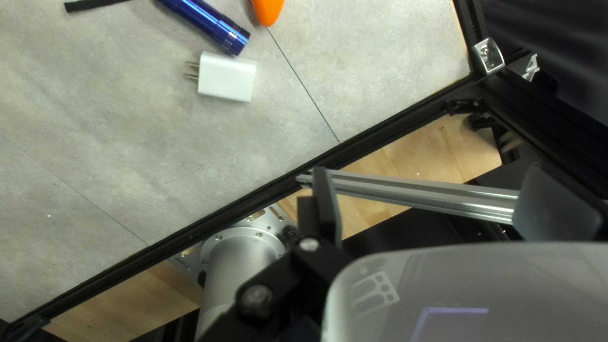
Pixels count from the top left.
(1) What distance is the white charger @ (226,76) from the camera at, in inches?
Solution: Roughly 12.8 in from the viewpoint.
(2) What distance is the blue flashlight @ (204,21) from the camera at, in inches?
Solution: Roughly 11.9 in from the viewpoint.
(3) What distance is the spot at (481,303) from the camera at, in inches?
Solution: Roughly 2.7 in from the viewpoint.
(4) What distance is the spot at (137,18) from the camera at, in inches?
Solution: Roughly 12.4 in from the viewpoint.
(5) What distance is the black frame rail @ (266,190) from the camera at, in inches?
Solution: Roughly 16.8 in from the viewpoint.
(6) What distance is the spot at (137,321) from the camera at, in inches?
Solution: Roughly 22.6 in from the viewpoint.
